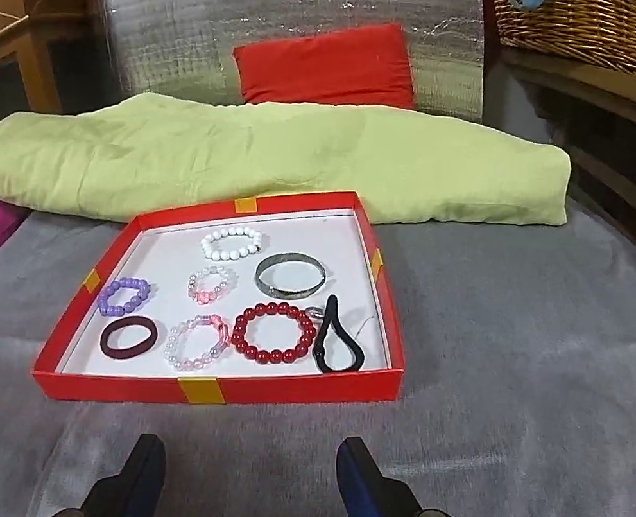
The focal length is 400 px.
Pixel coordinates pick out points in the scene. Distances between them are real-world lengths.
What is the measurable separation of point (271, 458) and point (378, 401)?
0.260 ft

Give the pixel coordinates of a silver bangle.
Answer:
(291, 275)

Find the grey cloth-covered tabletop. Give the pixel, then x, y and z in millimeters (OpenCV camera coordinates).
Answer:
[530, 401], at (154, 90, 237)

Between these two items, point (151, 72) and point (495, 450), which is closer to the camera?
point (495, 450)

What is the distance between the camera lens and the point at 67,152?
440 millimetres

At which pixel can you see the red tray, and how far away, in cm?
(203, 389), 22.8 cm

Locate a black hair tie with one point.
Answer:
[337,344]

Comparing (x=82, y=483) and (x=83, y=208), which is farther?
(x=83, y=208)

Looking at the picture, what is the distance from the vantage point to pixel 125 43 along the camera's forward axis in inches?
34.94

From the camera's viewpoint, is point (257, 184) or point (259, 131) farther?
point (259, 131)

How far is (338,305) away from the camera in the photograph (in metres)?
0.321

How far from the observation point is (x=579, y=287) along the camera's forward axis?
1.184 ft

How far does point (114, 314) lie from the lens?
0.316m

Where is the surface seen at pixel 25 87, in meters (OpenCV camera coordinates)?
(-0.696, -0.489, 0.734)

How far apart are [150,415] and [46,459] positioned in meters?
0.083

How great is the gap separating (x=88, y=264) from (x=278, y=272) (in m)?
0.236

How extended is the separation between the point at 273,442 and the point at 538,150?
47.7cm

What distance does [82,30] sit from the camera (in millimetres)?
837

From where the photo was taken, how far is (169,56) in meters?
0.927

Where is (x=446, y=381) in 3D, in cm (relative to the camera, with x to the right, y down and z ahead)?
(9.1, 8.0, 25.3)

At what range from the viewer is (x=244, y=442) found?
21.3 cm
